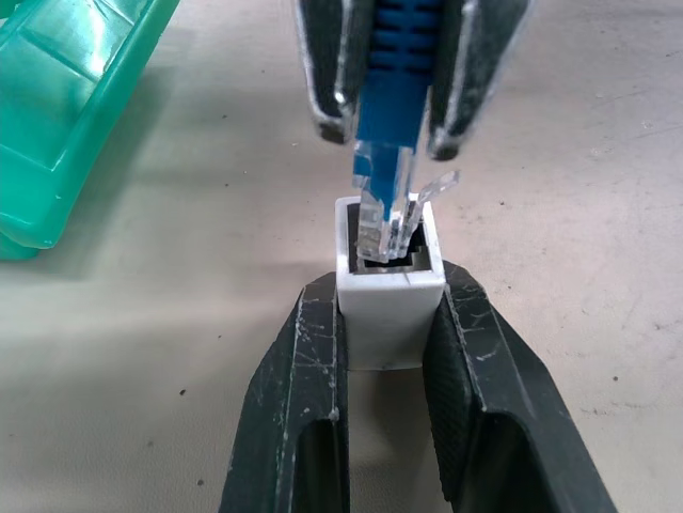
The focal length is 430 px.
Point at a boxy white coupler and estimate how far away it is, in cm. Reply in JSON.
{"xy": [388, 293], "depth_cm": 7.2}
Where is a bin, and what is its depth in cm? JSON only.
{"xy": [64, 119], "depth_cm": 10.1}
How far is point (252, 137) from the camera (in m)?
0.132
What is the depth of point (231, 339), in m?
0.096
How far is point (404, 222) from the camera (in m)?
0.067
